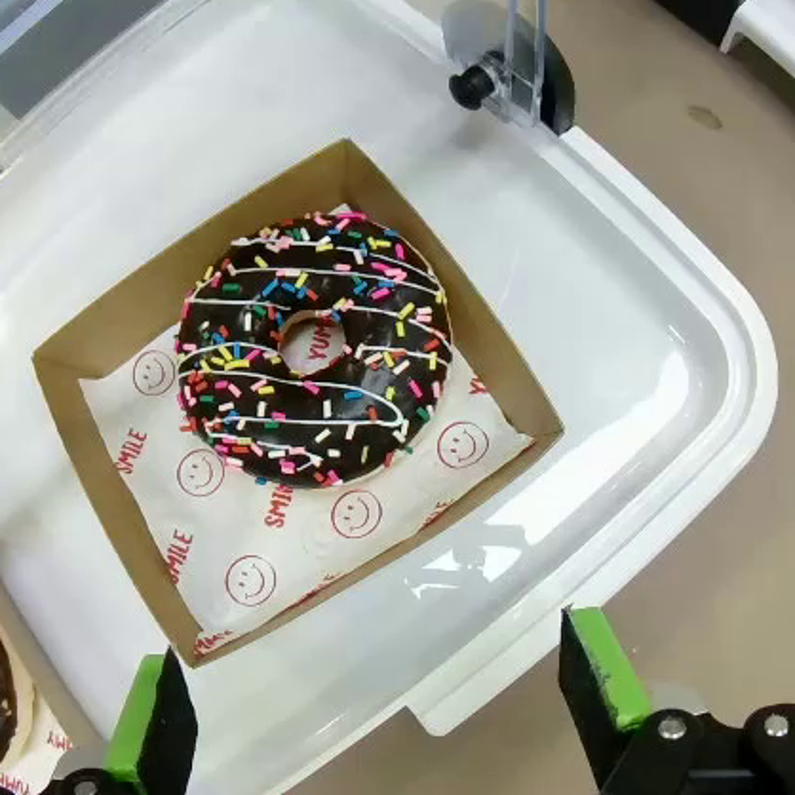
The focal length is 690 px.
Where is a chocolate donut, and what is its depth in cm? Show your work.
Pixel: (322, 426)
Opposite edges: (307, 216), (321, 486)
Size in the image = sqrt((321 - 307)^2 + (486 - 216)^2) = 270 px
True size ≈ 8.9 cm
Distance from the camera = focal length * true size / size in the image = 690 * 8.9 / 270 = 22.7 cm
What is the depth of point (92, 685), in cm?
24.9
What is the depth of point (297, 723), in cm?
23.0
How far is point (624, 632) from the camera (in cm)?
22.6
